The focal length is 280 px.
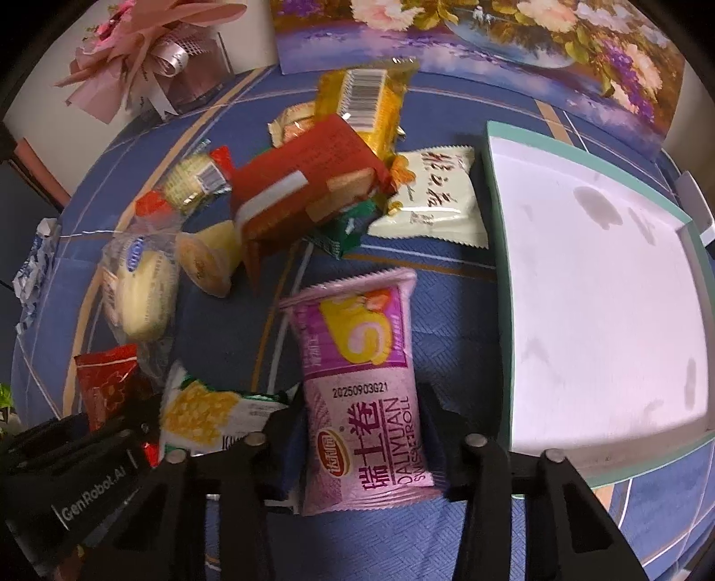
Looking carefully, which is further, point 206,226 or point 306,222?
point 206,226

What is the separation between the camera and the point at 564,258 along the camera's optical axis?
0.458 ft

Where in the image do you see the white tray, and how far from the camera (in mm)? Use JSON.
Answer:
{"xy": [594, 286], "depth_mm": 131}

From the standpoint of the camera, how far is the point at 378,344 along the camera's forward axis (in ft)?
0.325

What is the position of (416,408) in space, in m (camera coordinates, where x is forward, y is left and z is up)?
(0.097, -0.020, -0.035)

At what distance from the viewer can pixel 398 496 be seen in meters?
0.085

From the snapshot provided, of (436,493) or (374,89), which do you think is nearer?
(436,493)

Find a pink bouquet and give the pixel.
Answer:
(148,53)

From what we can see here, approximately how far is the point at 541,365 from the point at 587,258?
0.090m

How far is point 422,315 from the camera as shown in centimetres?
14.0

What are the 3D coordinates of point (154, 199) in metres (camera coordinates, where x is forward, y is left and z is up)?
(0.187, 0.196, 0.109)

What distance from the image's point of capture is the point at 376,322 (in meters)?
0.101

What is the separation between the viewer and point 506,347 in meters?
0.108

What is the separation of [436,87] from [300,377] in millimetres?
324

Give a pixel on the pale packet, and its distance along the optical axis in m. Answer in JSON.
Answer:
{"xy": [431, 199], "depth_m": 0.144}

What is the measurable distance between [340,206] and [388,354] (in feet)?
0.210

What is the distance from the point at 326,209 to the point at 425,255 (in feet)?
0.224

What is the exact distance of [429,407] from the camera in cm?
9.5

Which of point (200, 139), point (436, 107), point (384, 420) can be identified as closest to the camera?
point (384, 420)

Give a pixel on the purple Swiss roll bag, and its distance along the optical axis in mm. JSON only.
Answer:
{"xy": [362, 384], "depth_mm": 95}

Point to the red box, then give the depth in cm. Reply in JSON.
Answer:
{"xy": [304, 188], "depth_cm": 9.9}

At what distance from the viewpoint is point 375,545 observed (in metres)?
0.102

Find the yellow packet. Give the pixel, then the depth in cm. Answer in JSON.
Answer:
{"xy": [364, 104], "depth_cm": 12.7}
